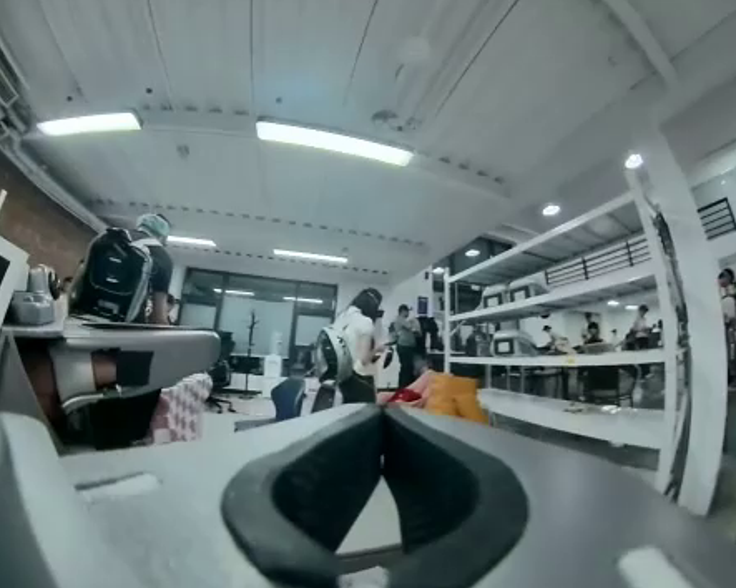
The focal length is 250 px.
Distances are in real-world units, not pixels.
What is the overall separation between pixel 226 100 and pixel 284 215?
1.941 metres

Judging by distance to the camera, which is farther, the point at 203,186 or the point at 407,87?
the point at 203,186

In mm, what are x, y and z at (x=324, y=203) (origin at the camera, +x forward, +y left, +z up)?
(3158, 580, 1190)

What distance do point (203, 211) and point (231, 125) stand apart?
2.099m

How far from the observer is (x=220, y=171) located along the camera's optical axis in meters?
2.494

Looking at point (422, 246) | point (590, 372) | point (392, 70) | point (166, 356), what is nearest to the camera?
point (166, 356)

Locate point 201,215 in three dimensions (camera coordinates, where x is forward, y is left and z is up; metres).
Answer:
(3.386, 2.577, 1.186)

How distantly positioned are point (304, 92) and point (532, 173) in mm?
2308

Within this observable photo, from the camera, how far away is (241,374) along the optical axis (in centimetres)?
462.1

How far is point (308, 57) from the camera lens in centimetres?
127.8

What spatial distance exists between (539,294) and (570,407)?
91.4 cm

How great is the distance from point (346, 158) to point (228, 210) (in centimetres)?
208.5

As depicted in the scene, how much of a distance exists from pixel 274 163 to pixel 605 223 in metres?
2.977

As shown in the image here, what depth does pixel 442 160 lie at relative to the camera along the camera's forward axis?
2237 mm

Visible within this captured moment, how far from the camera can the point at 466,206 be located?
2.992 m

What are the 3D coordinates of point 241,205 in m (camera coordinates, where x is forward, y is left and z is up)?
(3.193, 1.780, 1.224)

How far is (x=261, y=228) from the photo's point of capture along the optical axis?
370.1 centimetres

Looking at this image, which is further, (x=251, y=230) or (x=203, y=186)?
(x=251, y=230)

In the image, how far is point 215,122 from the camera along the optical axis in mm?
1664

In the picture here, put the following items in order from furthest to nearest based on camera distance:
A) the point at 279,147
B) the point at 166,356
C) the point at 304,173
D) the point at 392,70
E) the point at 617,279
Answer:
the point at 304,173 → the point at 279,147 → the point at 392,70 → the point at 617,279 → the point at 166,356

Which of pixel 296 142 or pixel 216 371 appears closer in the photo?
pixel 296 142

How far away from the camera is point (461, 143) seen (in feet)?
6.557

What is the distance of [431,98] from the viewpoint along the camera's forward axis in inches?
61.68
